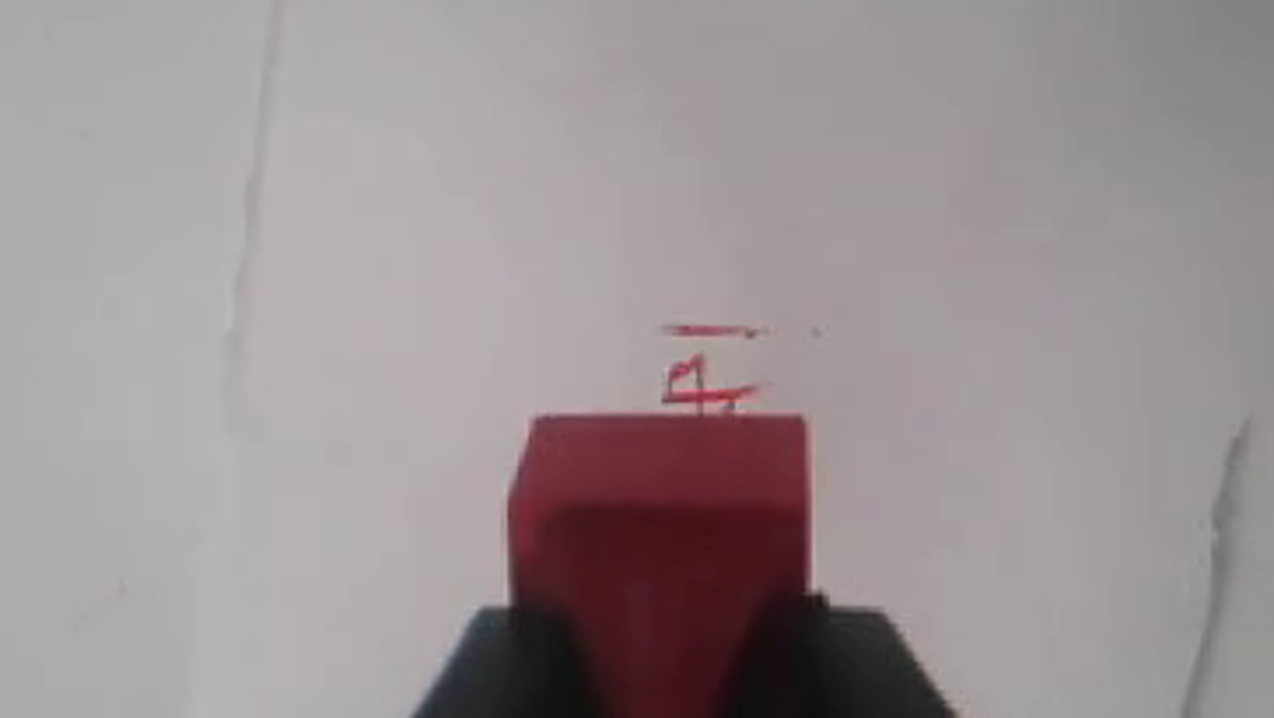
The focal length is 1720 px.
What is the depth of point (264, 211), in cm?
18.4
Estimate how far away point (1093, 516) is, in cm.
18.0
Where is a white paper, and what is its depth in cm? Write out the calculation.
Position in the image: (936, 75)
Opposite edges: (248, 287), (1216, 478)
Size in pixels = sqrt((1216 - 248)^2 + (478 - 287)^2) = 987 px
Actual size ≈ 10.4 cm
Depth = focal length * actual size / size in pixels = 1720 * 10.4 / 987 = 18.1 cm
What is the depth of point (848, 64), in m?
0.17
